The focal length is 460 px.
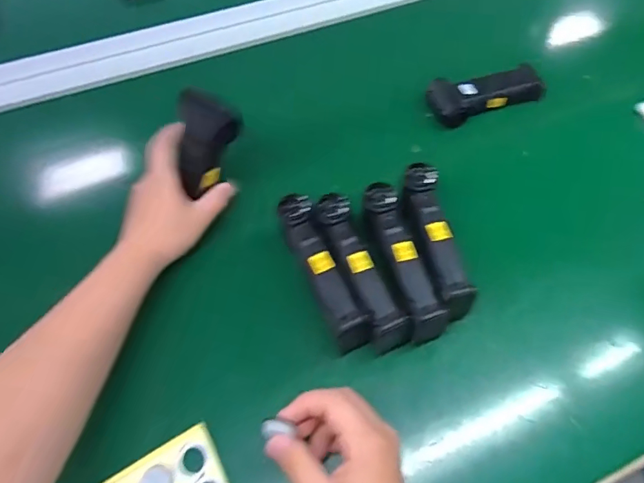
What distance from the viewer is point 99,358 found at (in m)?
0.411

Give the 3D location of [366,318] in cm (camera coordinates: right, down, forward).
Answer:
(4.1, 6.6, 40.5)

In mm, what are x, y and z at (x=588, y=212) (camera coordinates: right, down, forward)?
(337, -37, 543)

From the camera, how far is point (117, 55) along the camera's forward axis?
70.0cm

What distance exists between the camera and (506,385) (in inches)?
24.44

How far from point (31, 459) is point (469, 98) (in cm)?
56.2

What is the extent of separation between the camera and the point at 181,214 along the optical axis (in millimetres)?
492

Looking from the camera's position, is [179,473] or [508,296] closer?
[179,473]

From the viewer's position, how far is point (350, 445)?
0.346 metres

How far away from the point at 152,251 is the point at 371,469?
0.281 meters

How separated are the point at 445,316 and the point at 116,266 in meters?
0.305

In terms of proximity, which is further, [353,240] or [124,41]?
[124,41]

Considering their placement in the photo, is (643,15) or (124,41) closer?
(124,41)

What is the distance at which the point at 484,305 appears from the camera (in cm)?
60.8

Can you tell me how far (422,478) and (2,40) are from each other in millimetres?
1041

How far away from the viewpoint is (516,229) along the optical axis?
576mm

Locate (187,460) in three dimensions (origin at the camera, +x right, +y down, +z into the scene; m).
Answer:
(-0.112, 0.186, 0.423)

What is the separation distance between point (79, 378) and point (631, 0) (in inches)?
84.97

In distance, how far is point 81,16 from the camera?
0.997 meters

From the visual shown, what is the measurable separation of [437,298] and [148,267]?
27.4cm

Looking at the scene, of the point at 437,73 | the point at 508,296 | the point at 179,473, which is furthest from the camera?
the point at 437,73

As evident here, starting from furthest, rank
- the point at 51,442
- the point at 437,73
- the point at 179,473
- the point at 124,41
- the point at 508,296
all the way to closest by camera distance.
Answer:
1. the point at 437,73
2. the point at 124,41
3. the point at 508,296
4. the point at 179,473
5. the point at 51,442

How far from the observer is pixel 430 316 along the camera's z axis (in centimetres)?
40.0
